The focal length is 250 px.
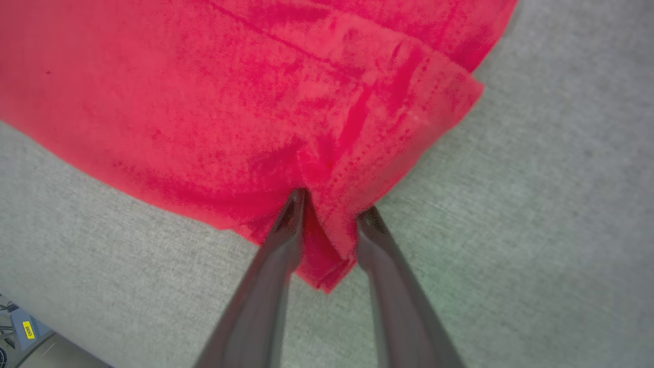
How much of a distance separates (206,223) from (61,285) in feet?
0.339

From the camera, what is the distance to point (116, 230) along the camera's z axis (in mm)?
107

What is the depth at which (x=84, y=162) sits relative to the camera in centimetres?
9.7

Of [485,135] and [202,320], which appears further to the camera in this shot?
[202,320]

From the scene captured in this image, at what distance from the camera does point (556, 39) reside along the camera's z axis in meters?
0.077

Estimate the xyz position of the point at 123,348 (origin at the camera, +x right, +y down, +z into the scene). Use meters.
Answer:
(-0.112, 0.094, 0.133)

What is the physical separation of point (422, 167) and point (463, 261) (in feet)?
0.131

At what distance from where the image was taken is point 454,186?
8.8 centimetres

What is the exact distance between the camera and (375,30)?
76 mm

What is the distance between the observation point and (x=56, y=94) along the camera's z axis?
0.090 meters

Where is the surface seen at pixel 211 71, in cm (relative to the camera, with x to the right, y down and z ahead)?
(-3.9, -3.7, 8.5)

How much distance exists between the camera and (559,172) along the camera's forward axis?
0.275ft

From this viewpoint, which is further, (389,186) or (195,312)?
(195,312)

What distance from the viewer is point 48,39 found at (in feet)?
0.280

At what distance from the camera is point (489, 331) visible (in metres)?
0.099

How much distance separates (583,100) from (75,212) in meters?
0.204

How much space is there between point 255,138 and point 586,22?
0.377 feet

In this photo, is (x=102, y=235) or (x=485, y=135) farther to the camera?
(x=102, y=235)

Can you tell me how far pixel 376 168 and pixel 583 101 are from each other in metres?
0.072

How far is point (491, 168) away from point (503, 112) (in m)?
0.019

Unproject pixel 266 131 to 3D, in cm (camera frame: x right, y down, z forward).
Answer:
(-2.0, -1.7, 8.7)
